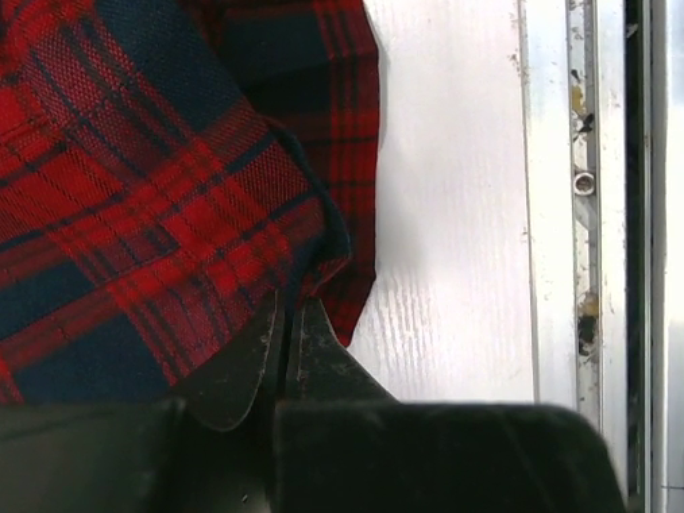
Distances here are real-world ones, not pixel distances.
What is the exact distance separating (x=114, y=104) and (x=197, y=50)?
0.115ft

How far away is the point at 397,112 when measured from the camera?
203 mm

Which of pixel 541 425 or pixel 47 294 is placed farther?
pixel 47 294

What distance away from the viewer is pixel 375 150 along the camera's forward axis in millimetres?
205

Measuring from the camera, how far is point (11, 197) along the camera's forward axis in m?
0.205

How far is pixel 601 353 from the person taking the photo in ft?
0.689

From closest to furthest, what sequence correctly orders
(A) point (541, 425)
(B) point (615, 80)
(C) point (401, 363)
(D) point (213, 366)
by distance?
(A) point (541, 425) < (D) point (213, 366) < (B) point (615, 80) < (C) point (401, 363)

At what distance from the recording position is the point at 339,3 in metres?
0.194

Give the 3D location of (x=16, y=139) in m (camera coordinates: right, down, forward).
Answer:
(-0.127, -0.046, 0.198)

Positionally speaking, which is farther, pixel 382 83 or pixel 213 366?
pixel 382 83

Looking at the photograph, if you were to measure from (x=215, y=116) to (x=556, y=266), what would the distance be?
13.9 centimetres

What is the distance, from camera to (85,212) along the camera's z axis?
206mm

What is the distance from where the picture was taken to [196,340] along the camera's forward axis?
0.690 feet

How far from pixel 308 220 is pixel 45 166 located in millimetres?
107

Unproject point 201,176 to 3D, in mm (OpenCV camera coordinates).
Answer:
(-52, -29, 191)

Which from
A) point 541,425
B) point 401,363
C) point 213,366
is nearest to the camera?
point 541,425

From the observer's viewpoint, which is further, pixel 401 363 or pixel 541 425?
pixel 401 363

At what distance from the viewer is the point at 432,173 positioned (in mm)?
206

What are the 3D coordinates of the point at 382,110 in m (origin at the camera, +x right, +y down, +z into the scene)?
(0.016, -0.057, 0.204)

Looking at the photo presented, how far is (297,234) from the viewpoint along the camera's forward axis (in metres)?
0.191

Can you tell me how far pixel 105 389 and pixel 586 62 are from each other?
0.728 ft

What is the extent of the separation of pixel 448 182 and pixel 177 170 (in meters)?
0.103

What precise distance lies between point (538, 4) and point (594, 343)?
128 mm
